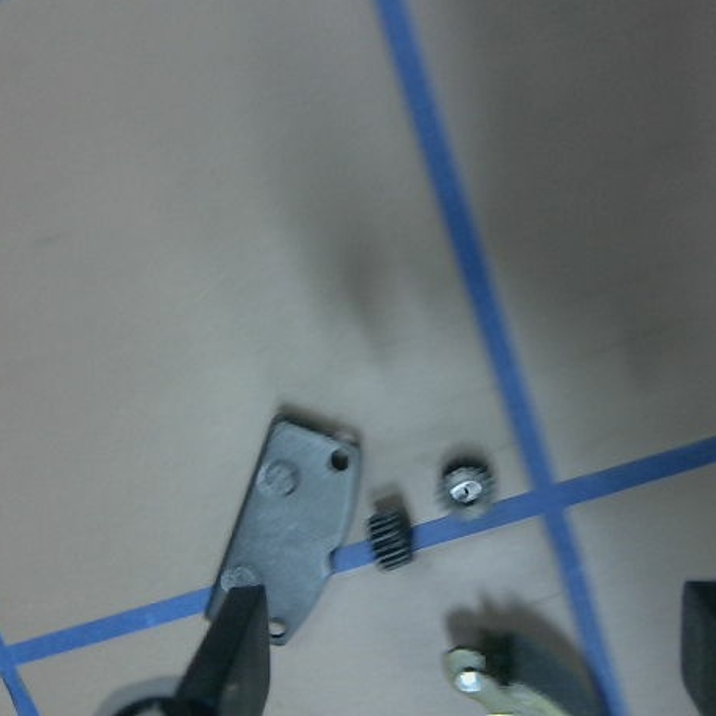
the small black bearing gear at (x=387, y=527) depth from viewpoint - 0.277 m.
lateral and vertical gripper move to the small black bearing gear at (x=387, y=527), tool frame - Left: 0.024 m and down: 0.026 m.
